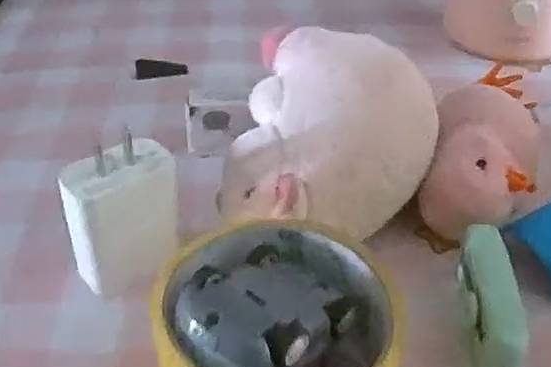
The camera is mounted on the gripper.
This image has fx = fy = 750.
To move the white plug adapter at (120,212) to the centre of the picture, should it be slid right or left?
[1] left [2] right
=> [2] right
With the camera looking straight north, which compass direction, east or west, leads from the white plug adapter at (120,212) toward the dark toy car at (253,320)?
[1] west [2] east
=> [2] east
If the photo were rotated 90 degrees clockwise, which would be further left: the white plug adapter at (120,212) or the dark toy car at (253,320)?
[1] the dark toy car [2] the white plug adapter
=> [1] the dark toy car
